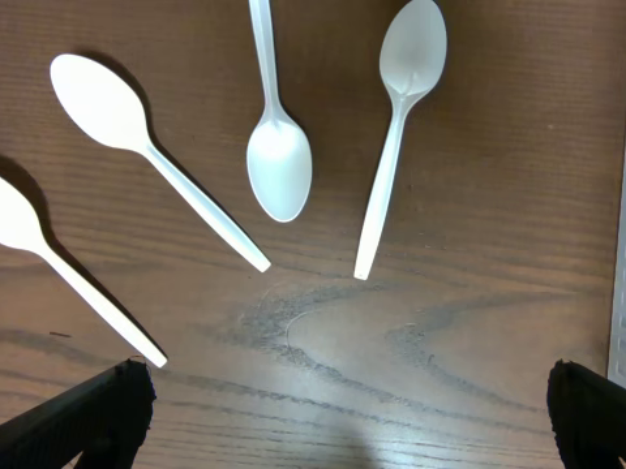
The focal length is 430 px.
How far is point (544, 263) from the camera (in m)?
0.252
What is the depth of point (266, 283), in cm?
25.8
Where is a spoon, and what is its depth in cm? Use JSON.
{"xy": [99, 99], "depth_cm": 24.6}
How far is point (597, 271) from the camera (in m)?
0.252
